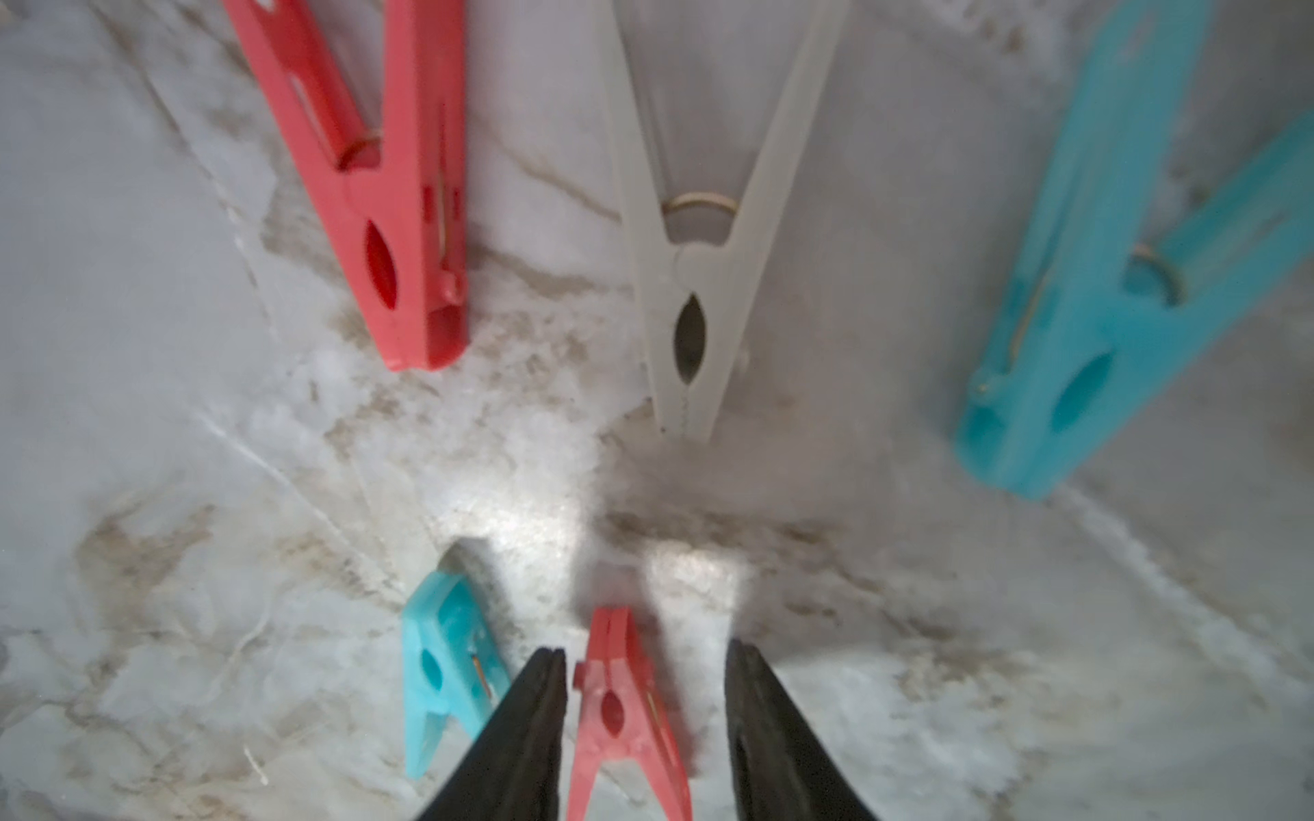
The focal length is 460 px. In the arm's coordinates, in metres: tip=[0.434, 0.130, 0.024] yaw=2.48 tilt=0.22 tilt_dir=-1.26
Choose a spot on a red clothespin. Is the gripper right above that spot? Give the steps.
Red clothespin: at (624, 716)
Going straight down, the gripper lands at: (651, 671)
Gap right in the picture ≈ -0.005 m
Gap up in the picture ≈ -0.011 m
Picture right, in the arm's axes = (cos(yaw), sin(yaw)) = (cos(2.48), sin(2.48)) = (-0.789, 0.614)
Picture up, in the arm's axes = (-sin(yaw), cos(yaw)) = (-0.614, -0.789)
Move = gap right × picture right + gap up × picture up = -0.005 × (-0.789, 0.614) + (-0.011) × (-0.614, -0.789) = (0.011, 0.006) m
Goal = tip + move = (0.434, 0.130) + (0.011, 0.006) = (0.445, 0.136) m
Length of the move = √(0.011² + 0.006²) = 0.013 m
Lined up (within 0.02 m)? 0.013 < 0.02, so yes
